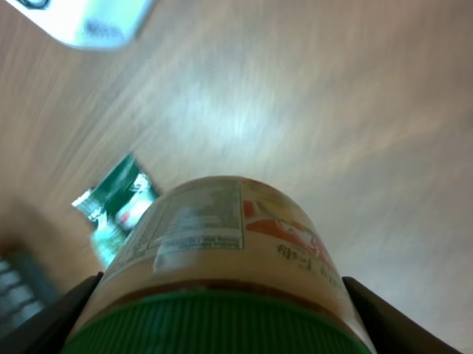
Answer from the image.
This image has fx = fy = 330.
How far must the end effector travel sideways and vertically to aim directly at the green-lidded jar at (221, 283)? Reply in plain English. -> Centering the claw on the green-lidded jar at (221, 283) means moving it 0.0 centimeters to the right and 2.5 centimeters up.
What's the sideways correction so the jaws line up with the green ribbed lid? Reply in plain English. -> The side offset from the fingertips to the green ribbed lid works out to 0.5 centimeters to the left.
